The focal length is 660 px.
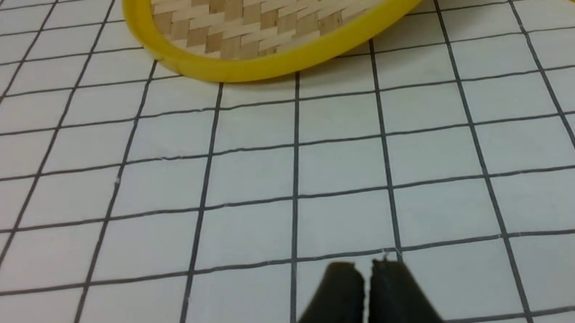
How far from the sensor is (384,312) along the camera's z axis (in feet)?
0.311

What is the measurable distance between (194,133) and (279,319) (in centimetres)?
14.0

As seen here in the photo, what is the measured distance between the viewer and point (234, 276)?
30.2 cm

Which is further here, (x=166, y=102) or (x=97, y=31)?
(x=97, y=31)

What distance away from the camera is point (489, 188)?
0.312 meters

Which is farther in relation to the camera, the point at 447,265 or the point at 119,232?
the point at 119,232

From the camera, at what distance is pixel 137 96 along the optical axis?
42.0cm

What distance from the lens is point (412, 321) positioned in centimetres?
9.0

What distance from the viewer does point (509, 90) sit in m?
0.362

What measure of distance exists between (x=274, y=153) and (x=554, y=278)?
15.8 cm

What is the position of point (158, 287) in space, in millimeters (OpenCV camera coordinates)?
(-58, 57, 306)

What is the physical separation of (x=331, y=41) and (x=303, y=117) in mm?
46

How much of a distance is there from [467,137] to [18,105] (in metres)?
0.280

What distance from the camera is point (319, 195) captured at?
0.329 m

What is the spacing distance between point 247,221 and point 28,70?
225 millimetres

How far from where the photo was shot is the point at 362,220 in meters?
0.312

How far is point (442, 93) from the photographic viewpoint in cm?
37.0

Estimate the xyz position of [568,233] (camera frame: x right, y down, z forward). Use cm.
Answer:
(12.5, 3.2, 28.5)

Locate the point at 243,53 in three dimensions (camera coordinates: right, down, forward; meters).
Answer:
(-0.027, -0.068, 0.413)

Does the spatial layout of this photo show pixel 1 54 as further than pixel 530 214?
Yes

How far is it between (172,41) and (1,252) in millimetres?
176

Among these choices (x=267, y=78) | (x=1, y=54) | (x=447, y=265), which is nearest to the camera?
(x=447, y=265)

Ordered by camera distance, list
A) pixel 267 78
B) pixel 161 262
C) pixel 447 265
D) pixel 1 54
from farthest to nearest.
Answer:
pixel 1 54 > pixel 267 78 > pixel 161 262 > pixel 447 265
